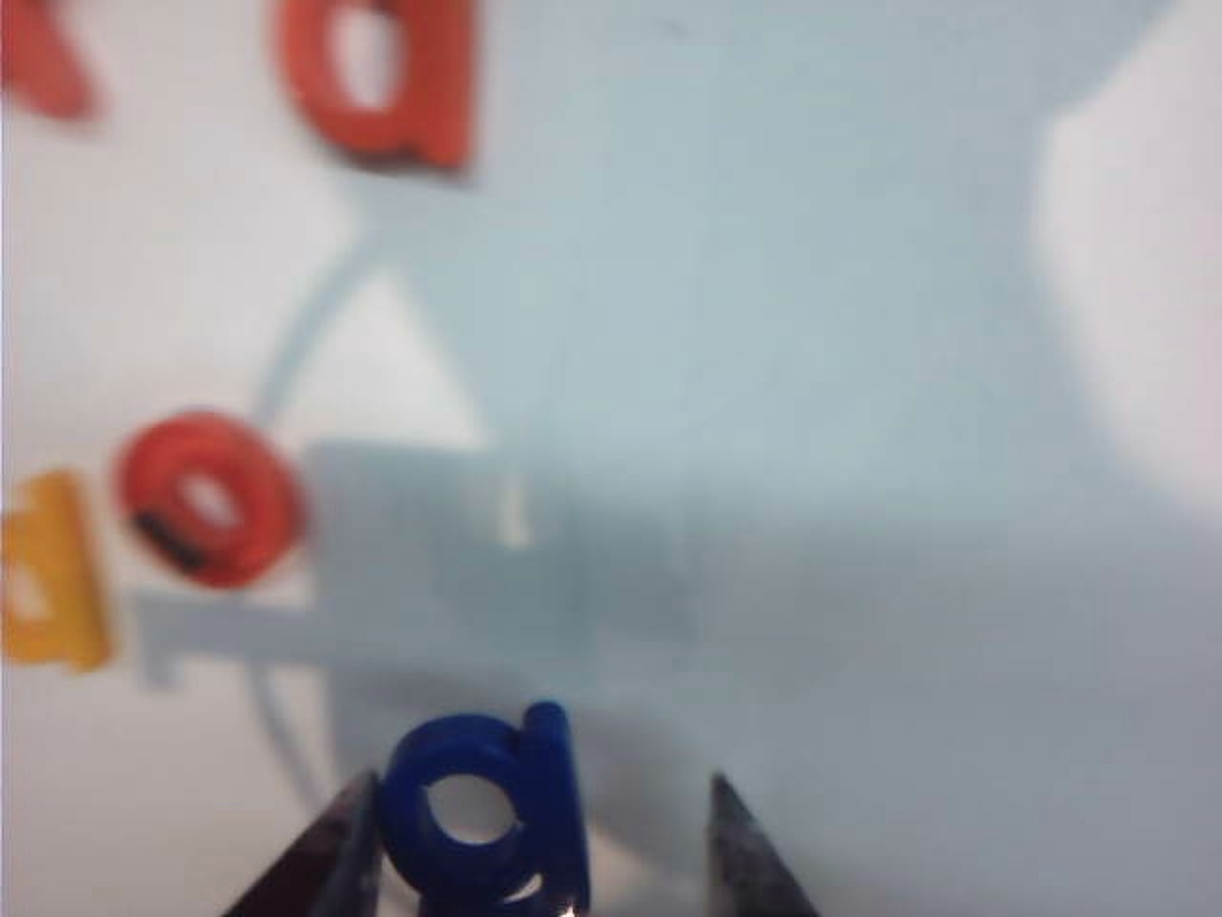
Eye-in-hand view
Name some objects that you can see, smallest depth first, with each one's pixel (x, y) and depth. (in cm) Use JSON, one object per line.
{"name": "red plastic letter", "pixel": [428, 115], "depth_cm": 9.4}
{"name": "yellow plastic letter", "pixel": [46, 539], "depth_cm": 12.7}

